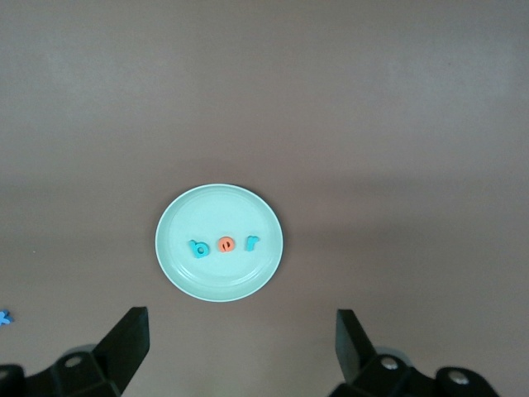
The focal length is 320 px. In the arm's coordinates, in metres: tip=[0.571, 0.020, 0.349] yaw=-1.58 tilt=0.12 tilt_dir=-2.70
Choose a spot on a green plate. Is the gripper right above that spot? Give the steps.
Green plate: at (218, 277)
Spot straight below the gripper: (245, 192)
Gap right in the picture ≈ -0.050 m
Gap up in the picture ≈ -0.150 m
Picture right, in the arm's axes = (cos(yaw), sin(yaw)) = (cos(-1.58), sin(-1.58)) = (-0.009, -1.000)
Picture up, in the arm's axes = (-sin(yaw), cos(yaw)) = (1.000, -0.009)
Move = gap right * picture right + gap up * picture up = -0.050 * (-0.009, -1.000) + (-0.150) * (1.000, -0.009) = (-0.150, 0.051) m
Target = tip + move = (0.571, 0.020) + (-0.150, 0.051) = (0.421, 0.071) m
Distance to move = sqrt((-0.150)^2 + 0.051^2) = 0.158 m
Lined up (within 0.02 m)? 0.158 >= 0.02, so no
